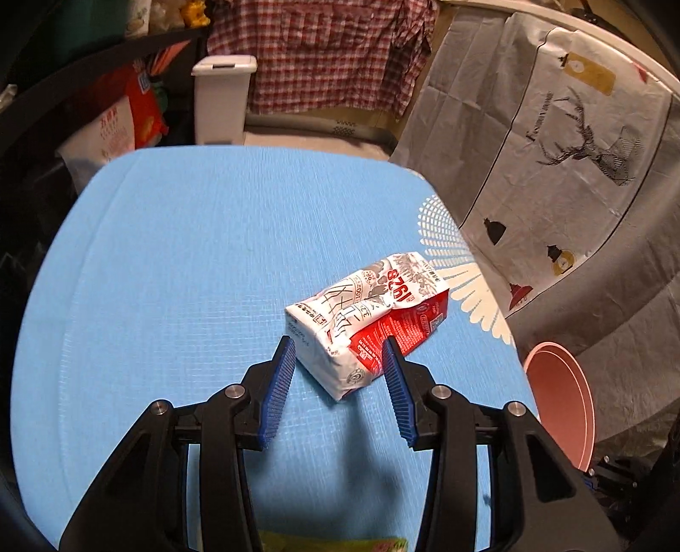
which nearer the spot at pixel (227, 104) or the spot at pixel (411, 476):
the spot at pixel (411, 476)
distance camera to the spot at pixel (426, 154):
78.5 cm
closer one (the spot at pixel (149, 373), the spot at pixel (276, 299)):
the spot at pixel (149, 373)
